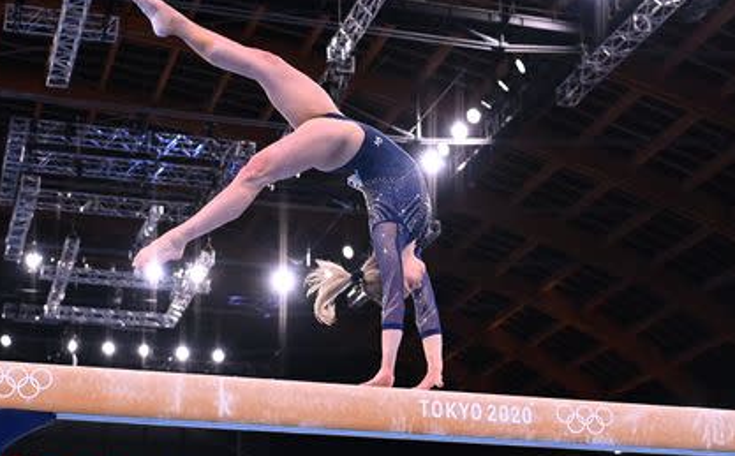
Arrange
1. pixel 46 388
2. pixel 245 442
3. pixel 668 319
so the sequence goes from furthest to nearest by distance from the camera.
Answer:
pixel 245 442 > pixel 668 319 > pixel 46 388

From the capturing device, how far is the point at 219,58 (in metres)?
4.67

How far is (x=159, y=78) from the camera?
1921cm

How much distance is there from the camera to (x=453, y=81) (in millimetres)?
17574

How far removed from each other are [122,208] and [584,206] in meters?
9.13

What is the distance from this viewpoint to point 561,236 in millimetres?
23151

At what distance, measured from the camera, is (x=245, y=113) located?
20.4m

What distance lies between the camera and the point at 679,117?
18727 mm

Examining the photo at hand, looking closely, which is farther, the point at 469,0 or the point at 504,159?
the point at 504,159

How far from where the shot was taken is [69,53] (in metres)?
13.9

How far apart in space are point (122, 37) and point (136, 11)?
0.84m

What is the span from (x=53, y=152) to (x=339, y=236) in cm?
760

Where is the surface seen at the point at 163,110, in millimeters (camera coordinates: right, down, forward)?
(-3290, -1894, 18156)

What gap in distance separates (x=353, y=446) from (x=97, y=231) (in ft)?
34.5

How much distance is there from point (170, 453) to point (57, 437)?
2.98m

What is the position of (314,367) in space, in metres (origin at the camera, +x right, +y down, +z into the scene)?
(-1.44, 3.80, 30.10)

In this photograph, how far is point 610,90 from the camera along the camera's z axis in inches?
736

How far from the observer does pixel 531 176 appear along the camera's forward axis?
21687mm

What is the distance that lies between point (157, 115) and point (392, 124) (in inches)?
163

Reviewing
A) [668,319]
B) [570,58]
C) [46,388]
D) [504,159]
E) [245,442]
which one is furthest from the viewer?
[245,442]

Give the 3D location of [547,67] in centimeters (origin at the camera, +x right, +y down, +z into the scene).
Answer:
(250, -222, 1545)

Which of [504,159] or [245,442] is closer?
[504,159]

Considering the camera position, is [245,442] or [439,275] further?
[245,442]
